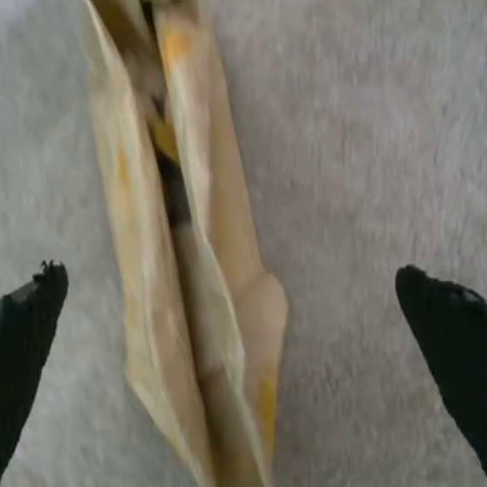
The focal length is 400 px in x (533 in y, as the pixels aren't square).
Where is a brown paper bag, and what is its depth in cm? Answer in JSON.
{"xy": [207, 311], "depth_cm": 16.1}
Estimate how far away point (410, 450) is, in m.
0.185
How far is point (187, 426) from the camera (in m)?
0.155
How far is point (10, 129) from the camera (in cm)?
23.4
